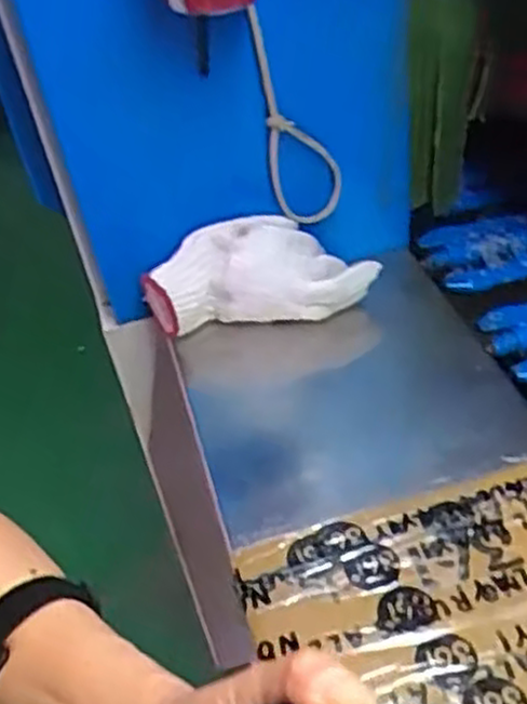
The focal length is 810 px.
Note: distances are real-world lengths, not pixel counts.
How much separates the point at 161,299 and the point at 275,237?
0.349 feet

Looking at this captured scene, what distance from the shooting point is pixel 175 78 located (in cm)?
61.0

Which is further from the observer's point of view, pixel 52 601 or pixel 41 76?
pixel 41 76

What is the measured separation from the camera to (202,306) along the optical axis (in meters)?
0.69

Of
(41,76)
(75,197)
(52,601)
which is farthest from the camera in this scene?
(75,197)

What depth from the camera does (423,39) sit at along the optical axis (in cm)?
67.7

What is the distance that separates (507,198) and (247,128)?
352 mm

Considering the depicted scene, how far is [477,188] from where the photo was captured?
2.878ft

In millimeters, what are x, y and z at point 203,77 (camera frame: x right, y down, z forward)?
(-43, -200, 609)

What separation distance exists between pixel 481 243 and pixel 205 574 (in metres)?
0.47

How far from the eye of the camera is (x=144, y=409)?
0.81m

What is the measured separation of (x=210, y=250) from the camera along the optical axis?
2.189 ft

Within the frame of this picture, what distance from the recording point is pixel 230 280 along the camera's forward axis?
0.67 metres

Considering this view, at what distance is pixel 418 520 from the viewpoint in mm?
513

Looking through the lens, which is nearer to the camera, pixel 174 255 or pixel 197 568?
pixel 174 255

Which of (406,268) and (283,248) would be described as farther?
(406,268)

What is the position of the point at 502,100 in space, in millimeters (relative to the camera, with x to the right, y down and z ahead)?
(239, -251, 818)

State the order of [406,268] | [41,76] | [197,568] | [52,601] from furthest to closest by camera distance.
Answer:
1. [197,568]
2. [406,268]
3. [41,76]
4. [52,601]

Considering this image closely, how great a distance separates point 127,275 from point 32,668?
0.40 metres

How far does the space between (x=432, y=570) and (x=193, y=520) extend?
1.487 ft

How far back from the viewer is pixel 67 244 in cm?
273.5

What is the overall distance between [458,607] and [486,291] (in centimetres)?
37.7

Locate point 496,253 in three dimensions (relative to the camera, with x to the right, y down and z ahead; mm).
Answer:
(227, -96, 790)
